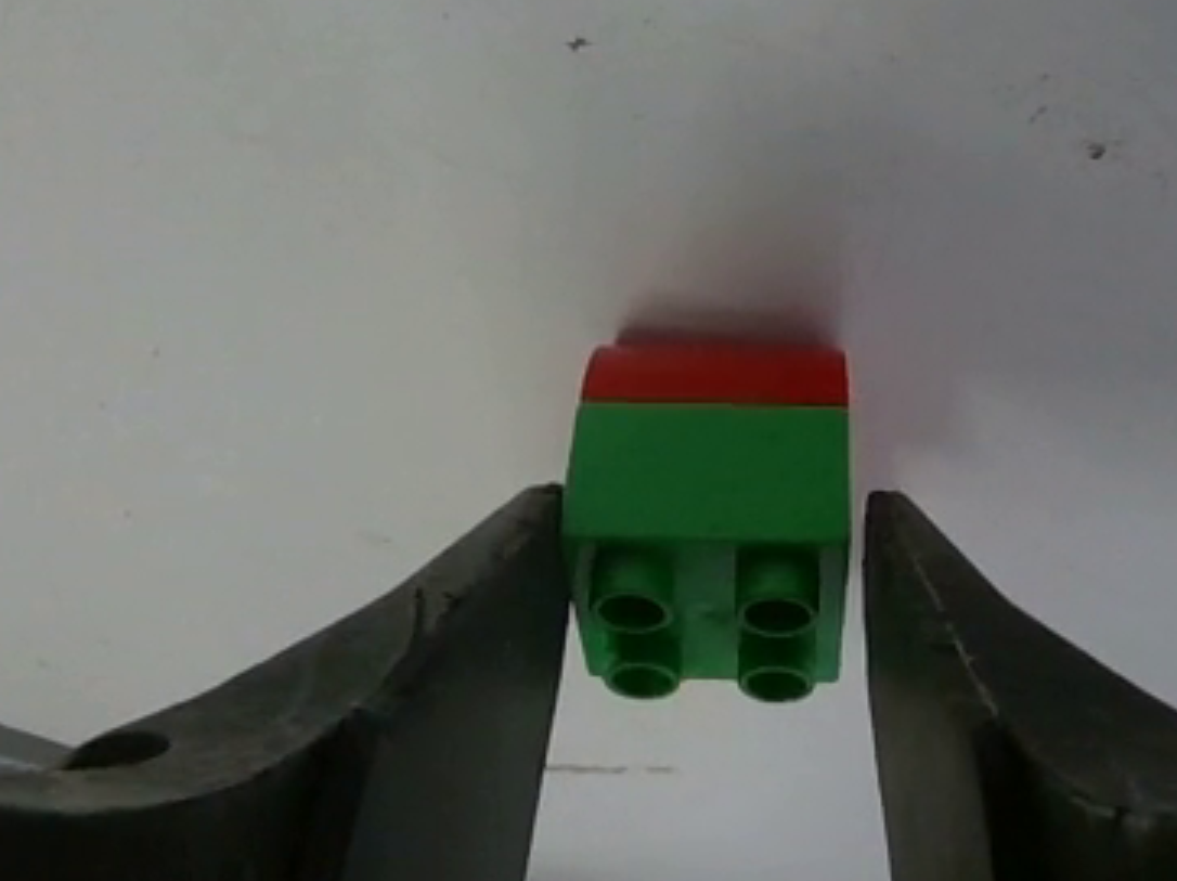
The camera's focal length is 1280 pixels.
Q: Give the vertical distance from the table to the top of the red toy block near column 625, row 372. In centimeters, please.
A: 1.7 cm
